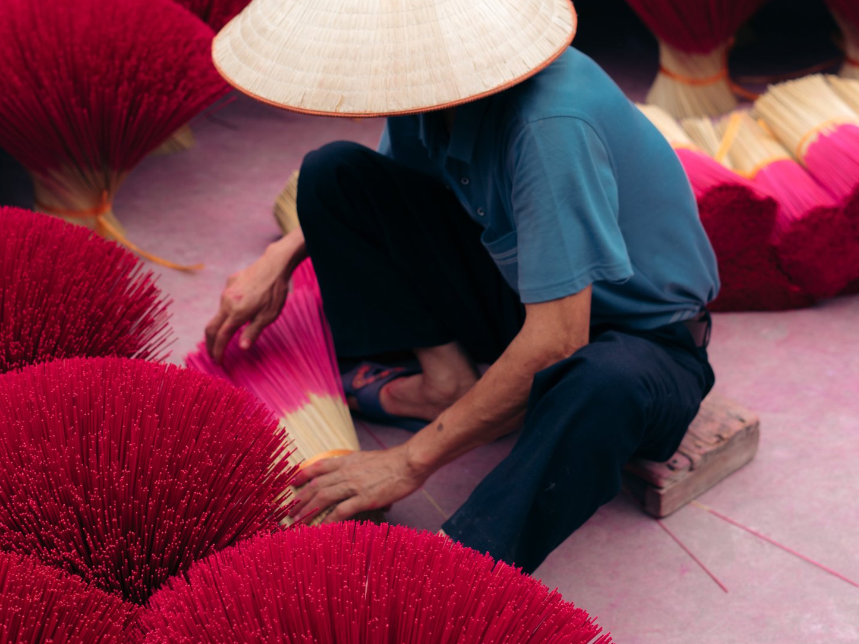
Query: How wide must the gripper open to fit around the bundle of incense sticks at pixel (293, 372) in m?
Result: 0.17 m.
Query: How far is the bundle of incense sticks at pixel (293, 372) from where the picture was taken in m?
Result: 2.42 m.
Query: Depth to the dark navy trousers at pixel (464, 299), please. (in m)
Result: 2.35 m.
